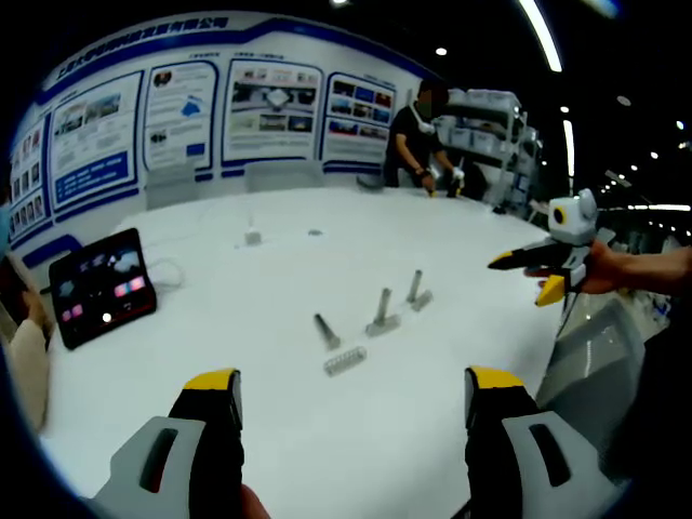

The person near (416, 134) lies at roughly 1.4 m from the camera.
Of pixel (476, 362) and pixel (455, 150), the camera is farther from pixel (455, 150).
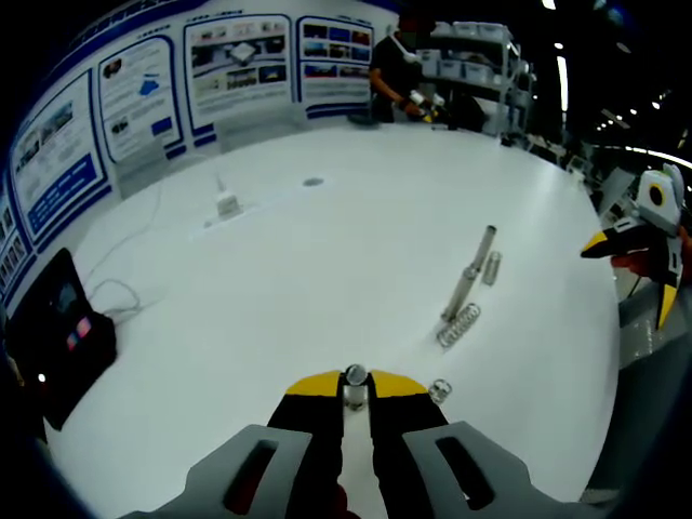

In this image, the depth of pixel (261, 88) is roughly 1.4 m.
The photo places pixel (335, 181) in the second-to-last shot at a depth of 2.5 m.
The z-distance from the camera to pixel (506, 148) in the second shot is 1.0 m.
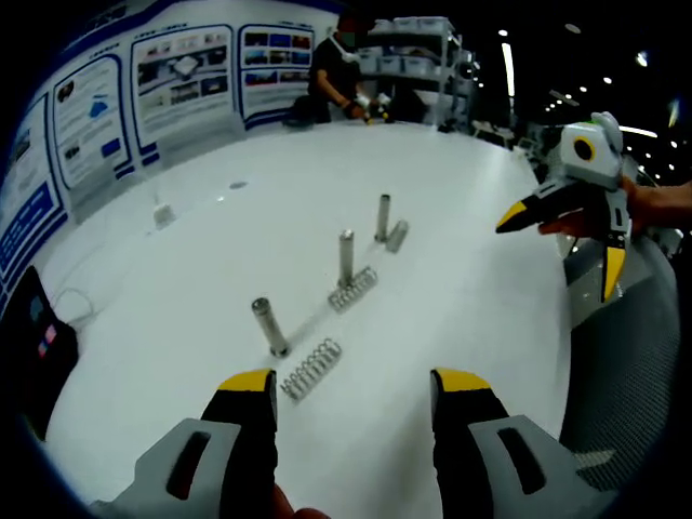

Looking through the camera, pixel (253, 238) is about 0.3 m away.
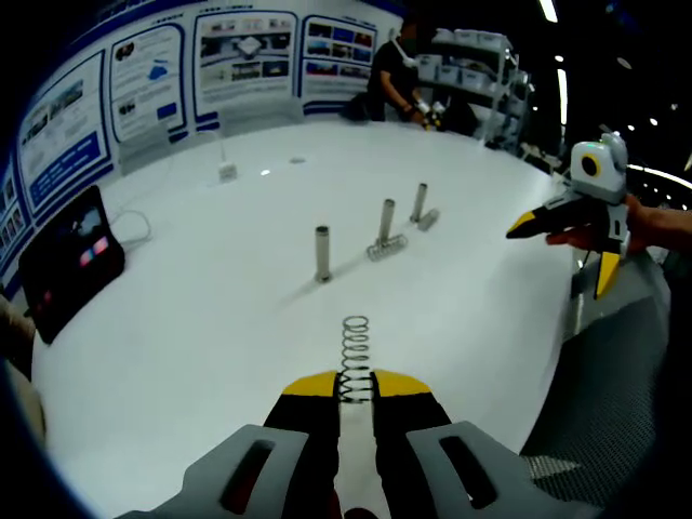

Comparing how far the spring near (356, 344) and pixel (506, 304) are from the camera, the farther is pixel (506, 304).
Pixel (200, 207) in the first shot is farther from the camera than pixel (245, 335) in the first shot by 0.5 m.
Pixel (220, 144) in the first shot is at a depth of 1.6 m.
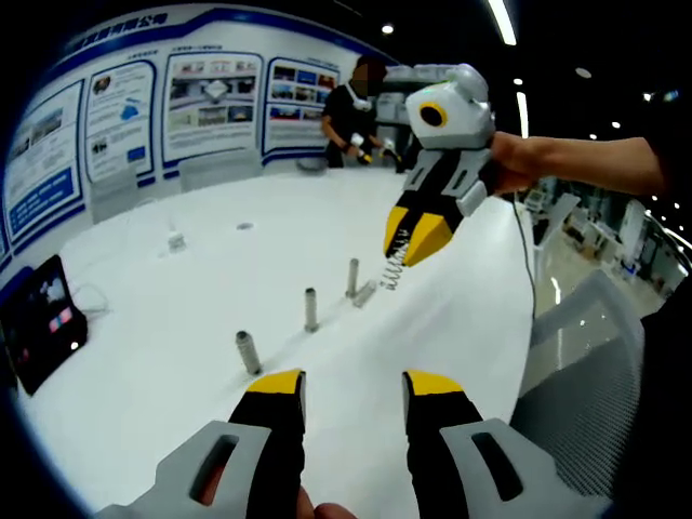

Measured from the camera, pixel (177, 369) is 0.2 m away.
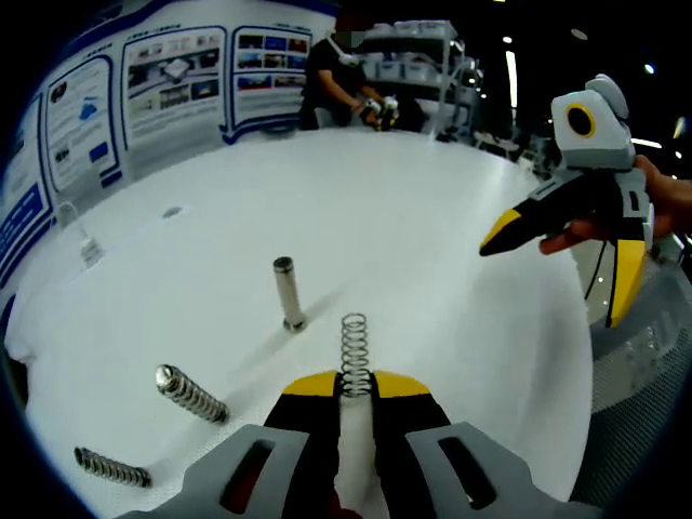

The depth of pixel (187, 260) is 0.2 m.
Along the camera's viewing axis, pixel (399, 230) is 0.3 m out.
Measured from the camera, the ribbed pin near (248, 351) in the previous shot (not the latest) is 0.2 m away.
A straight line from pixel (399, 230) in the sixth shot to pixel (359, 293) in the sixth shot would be 0.1 m long.
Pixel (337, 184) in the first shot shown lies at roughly 2.5 m from the camera.
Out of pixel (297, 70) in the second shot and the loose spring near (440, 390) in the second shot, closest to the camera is the loose spring near (440, 390) in the second shot.
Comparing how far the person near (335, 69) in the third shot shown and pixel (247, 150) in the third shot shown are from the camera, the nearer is pixel (247, 150) in the third shot shown.
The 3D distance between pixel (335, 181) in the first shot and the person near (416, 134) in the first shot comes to 1.3 m.
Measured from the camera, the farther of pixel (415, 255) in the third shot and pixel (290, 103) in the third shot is pixel (290, 103) in the third shot.
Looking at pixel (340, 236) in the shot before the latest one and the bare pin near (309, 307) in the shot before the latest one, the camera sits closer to the bare pin near (309, 307) in the shot before the latest one.
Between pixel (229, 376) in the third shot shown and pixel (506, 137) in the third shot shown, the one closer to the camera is pixel (229, 376) in the third shot shown.
